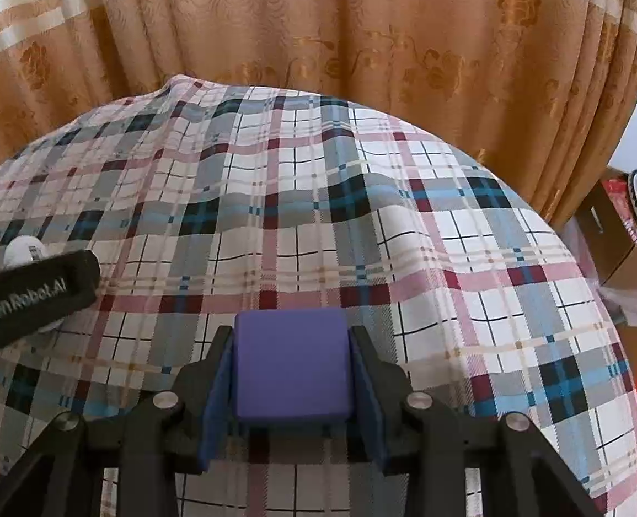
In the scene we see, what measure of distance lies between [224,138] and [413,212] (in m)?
0.135

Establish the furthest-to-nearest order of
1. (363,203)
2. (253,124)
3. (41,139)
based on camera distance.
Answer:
(41,139), (253,124), (363,203)

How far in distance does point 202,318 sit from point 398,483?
0.103m

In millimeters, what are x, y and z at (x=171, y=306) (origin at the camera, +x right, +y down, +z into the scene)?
(-66, 22, 143)

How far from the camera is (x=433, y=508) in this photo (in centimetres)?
4.8

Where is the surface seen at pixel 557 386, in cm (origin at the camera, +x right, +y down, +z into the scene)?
(9.5, 5.1, 10.2)

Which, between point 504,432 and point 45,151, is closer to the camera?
point 504,432

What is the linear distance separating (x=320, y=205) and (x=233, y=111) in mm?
119

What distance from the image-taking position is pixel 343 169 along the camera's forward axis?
0.182 meters

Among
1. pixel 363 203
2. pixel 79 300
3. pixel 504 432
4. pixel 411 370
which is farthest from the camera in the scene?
pixel 363 203

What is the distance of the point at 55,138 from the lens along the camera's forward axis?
23.4 centimetres

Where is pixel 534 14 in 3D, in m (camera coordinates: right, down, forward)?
(0.364, -0.387, 0.356)

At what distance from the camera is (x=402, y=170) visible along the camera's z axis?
0.590 feet

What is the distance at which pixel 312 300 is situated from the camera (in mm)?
142

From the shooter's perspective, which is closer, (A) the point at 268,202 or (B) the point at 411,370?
(B) the point at 411,370

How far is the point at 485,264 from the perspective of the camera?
0.458 feet

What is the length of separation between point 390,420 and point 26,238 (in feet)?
0.634

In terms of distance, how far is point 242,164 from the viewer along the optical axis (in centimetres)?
19.6

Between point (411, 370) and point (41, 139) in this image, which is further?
point (41, 139)

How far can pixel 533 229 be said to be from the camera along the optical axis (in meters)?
0.151

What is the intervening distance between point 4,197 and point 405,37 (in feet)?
1.753

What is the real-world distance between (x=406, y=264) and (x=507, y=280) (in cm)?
4.8

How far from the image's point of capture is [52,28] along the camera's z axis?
0.319 meters
